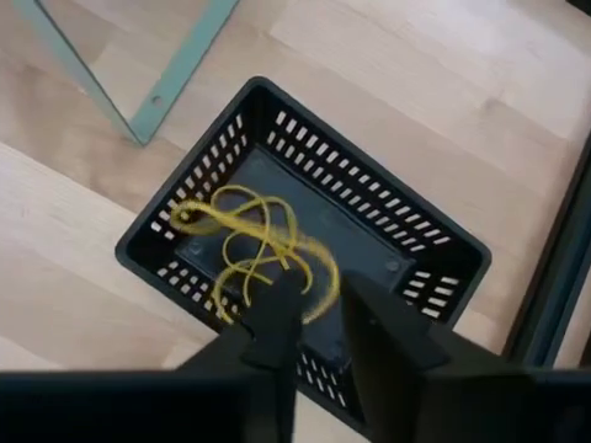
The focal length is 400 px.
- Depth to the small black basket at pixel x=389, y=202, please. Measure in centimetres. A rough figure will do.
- About 22 centimetres.
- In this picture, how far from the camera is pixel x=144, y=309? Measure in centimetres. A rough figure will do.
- About 23 centimetres.
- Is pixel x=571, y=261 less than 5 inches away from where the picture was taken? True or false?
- False.
